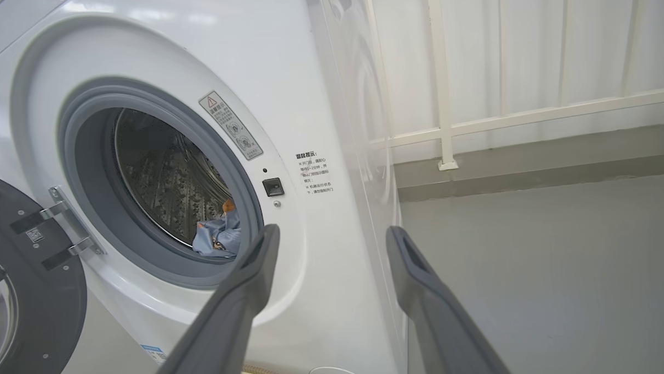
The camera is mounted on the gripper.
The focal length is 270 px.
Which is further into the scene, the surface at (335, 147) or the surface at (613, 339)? the surface at (613, 339)
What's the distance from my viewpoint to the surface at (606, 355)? 43.9 centimetres
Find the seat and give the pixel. not in frame
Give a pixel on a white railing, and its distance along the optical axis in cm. (443, 101), 89.2 centimetres
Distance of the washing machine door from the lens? 39.3 centimetres
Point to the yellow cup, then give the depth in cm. no yellow cup in view
